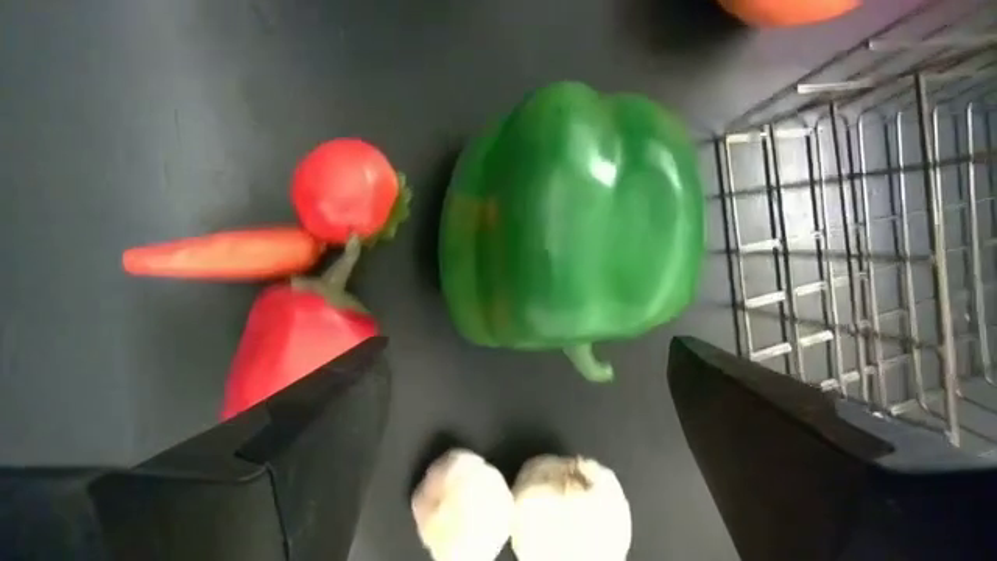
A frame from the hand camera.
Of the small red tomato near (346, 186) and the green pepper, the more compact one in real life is the small red tomato.
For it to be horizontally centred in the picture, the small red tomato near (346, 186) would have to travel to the right.
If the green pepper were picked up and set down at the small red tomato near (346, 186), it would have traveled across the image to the left.
